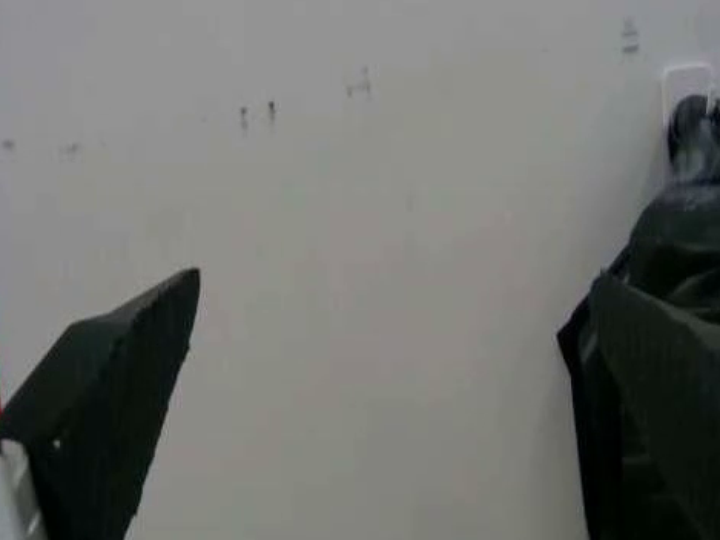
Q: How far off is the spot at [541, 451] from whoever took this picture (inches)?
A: 20.9 inches.
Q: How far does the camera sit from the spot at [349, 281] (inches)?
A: 21.4 inches.
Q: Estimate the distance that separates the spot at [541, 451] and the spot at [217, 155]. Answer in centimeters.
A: 42.7 centimeters.
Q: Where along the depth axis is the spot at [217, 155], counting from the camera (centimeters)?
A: 55.3 centimeters.
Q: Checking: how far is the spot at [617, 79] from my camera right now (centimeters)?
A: 53.6 centimeters.
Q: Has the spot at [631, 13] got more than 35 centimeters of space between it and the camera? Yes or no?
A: Yes.
